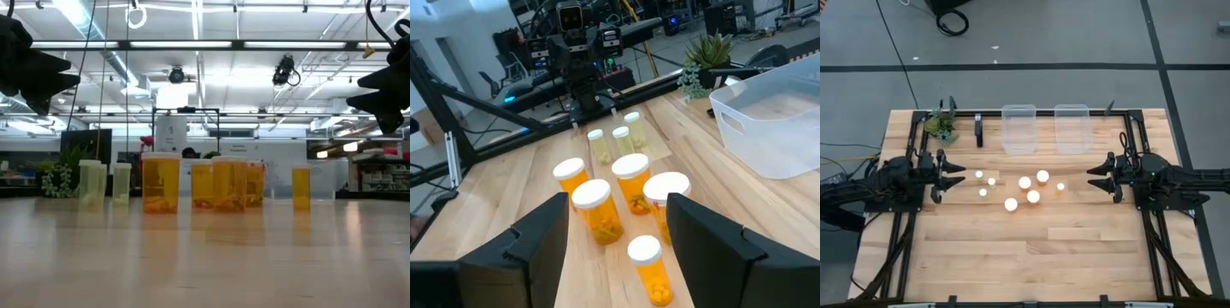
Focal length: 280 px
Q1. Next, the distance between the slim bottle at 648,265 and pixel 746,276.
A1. ~16.9 centimeters

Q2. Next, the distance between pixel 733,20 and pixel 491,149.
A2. ~447.0 centimeters

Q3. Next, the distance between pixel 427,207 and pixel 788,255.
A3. ~68.9 centimeters

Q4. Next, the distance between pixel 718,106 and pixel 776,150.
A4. ~9.7 centimeters

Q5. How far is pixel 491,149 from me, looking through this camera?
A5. ~74.9 centimeters

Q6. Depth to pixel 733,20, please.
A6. ~418.4 centimeters

